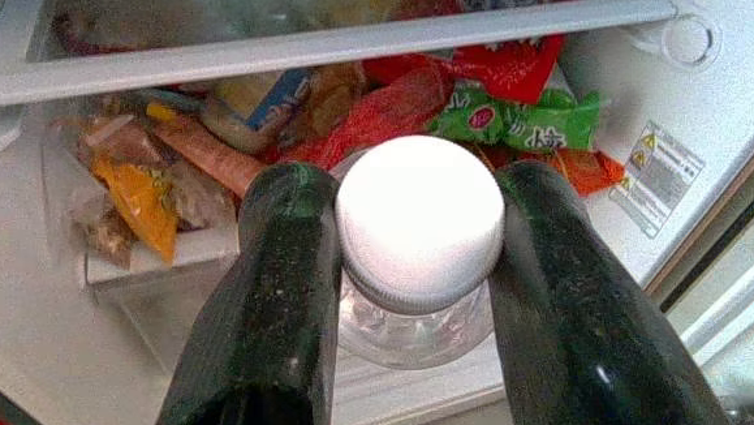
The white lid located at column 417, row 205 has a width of 0.03 meters.
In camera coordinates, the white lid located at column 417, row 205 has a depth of 0.09 meters.
